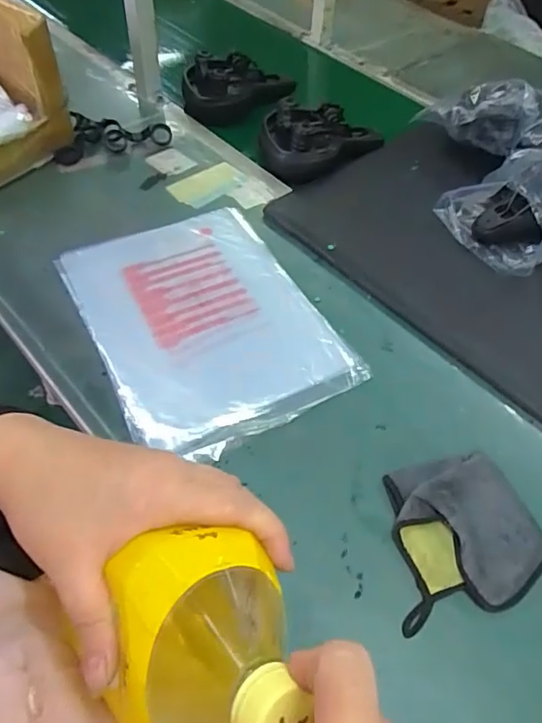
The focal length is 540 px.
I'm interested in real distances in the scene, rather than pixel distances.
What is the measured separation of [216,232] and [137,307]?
0.21 meters

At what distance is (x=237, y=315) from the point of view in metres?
0.81

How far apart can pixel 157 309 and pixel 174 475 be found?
54.7 centimetres

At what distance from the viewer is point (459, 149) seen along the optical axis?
103.5cm

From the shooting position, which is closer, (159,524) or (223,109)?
(159,524)

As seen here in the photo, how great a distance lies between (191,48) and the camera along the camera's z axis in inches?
51.66

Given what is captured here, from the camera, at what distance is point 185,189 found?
0.97 m

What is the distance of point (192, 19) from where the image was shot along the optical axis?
1534 millimetres

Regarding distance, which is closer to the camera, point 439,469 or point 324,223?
point 439,469

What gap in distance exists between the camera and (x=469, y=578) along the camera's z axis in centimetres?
57.2

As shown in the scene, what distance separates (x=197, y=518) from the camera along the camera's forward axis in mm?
280

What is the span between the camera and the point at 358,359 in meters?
0.77

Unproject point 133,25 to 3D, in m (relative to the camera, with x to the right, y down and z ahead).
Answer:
(-0.284, -0.696, 1.077)

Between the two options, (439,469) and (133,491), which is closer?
(133,491)

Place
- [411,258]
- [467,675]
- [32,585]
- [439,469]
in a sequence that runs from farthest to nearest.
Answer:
[411,258], [439,469], [467,675], [32,585]

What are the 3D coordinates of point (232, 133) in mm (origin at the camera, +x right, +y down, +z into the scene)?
(-84, -494, 1134)

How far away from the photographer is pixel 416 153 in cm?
104.3

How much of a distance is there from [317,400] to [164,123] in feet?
2.19

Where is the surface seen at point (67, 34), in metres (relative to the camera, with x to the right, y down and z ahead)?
(-0.486, -0.781, 1.253)

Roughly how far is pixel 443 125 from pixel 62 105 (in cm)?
72.0

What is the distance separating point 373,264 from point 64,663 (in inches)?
28.06

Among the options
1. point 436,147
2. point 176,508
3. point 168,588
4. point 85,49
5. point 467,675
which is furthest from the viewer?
point 85,49

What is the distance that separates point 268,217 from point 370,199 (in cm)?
19.7
